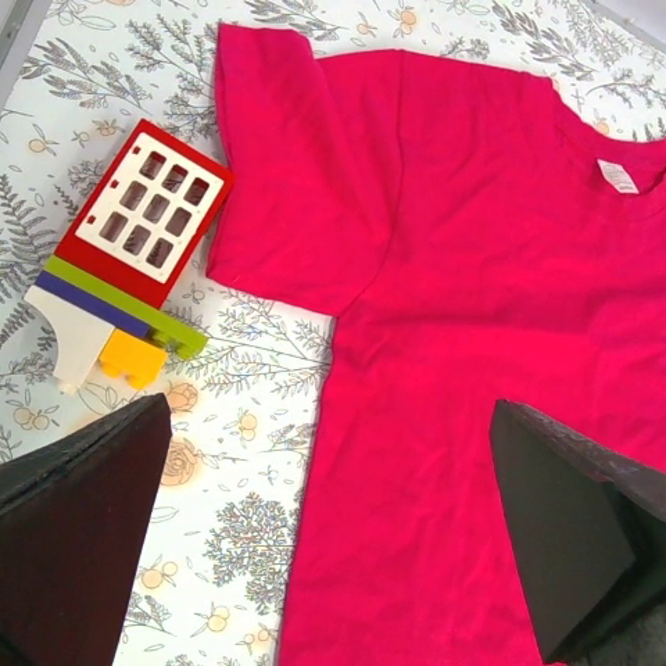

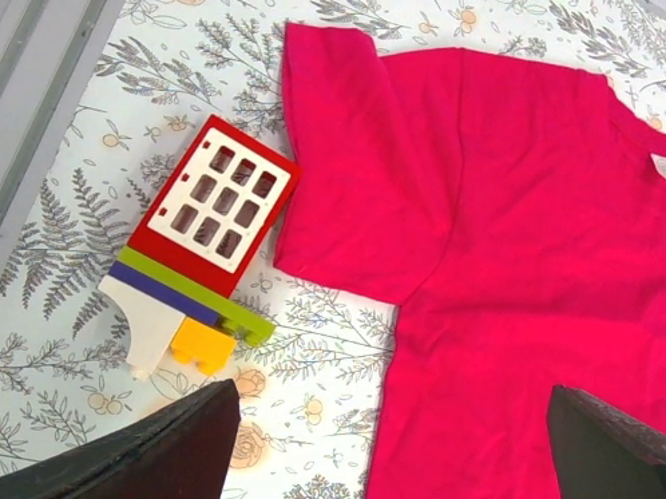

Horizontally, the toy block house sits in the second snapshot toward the left.
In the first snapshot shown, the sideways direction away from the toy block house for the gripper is right.
